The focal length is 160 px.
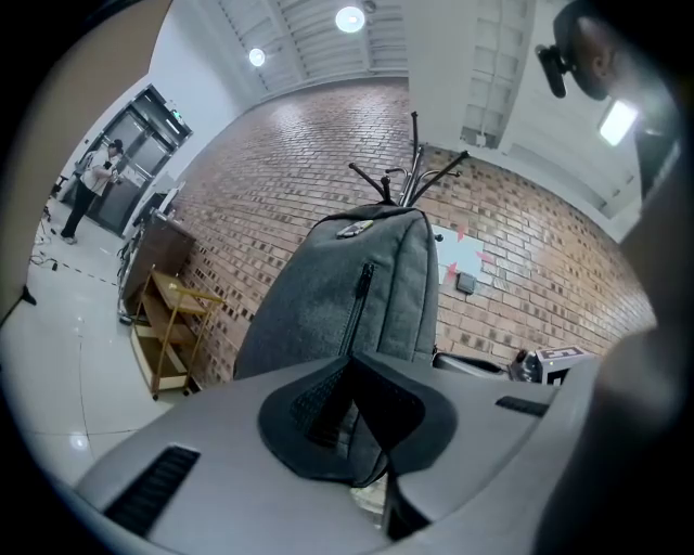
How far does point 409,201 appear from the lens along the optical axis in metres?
0.42

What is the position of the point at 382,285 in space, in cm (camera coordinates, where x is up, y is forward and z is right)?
(-1.4, 19.1, 4.1)

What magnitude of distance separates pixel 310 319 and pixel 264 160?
192.9cm

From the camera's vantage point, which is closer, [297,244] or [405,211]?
[405,211]

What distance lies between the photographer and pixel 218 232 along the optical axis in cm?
118.2

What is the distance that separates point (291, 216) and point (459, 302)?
42.92 inches

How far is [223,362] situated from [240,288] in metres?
0.48

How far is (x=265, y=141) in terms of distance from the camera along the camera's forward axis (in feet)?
5.27

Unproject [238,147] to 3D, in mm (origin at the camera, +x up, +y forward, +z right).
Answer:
(1880, 1791, -1633)

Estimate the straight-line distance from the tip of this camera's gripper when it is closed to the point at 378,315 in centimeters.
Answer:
7.2

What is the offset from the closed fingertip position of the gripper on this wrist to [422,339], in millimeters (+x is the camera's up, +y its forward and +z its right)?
(-19, 54, 74)

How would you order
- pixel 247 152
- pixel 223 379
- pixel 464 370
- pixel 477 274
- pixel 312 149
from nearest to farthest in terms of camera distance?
pixel 464 370 < pixel 477 274 < pixel 223 379 < pixel 312 149 < pixel 247 152

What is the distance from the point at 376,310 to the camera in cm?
18.0

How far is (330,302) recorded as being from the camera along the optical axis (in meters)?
0.19

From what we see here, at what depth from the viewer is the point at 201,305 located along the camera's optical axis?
0.95 metres

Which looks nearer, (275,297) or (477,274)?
(275,297)

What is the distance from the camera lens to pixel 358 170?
0.46m

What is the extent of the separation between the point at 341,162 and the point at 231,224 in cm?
102.3

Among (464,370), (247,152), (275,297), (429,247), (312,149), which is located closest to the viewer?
(464,370)

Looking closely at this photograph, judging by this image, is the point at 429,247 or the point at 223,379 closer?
the point at 429,247

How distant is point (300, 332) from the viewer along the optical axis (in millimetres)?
182

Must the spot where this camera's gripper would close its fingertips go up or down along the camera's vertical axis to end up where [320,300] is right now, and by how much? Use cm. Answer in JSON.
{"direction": "up", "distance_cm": 2.1}

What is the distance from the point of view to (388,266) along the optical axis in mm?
199

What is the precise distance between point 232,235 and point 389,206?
1299 mm

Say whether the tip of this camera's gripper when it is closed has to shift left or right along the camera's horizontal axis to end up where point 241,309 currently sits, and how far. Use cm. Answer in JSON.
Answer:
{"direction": "left", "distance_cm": 66.1}

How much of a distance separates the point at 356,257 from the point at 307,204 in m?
0.98

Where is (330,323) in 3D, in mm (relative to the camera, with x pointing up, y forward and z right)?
(-56, 179, -20)
